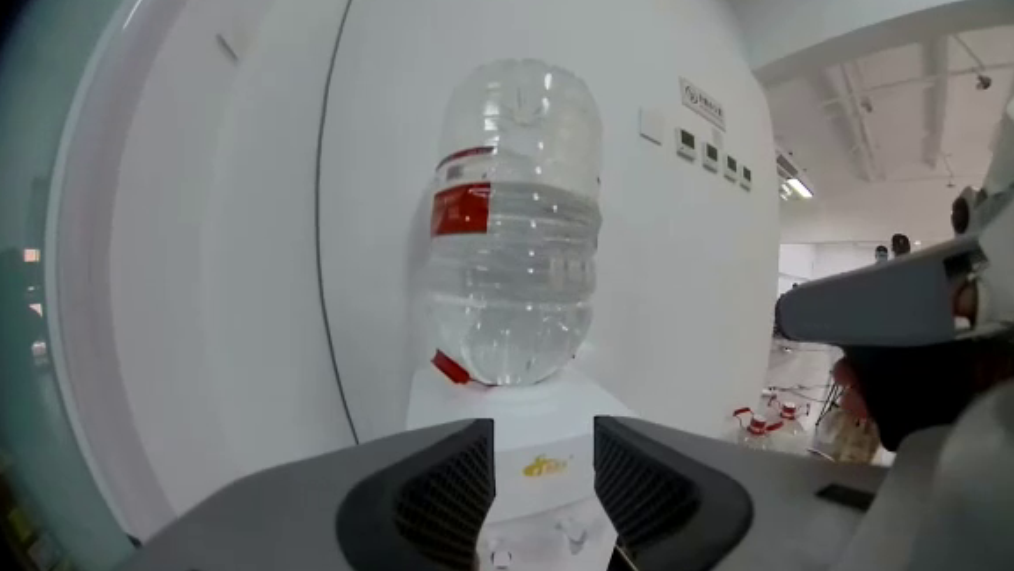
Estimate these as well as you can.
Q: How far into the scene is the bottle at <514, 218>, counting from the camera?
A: 29.2 centimeters.
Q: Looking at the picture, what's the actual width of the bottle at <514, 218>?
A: 21.5 centimeters.
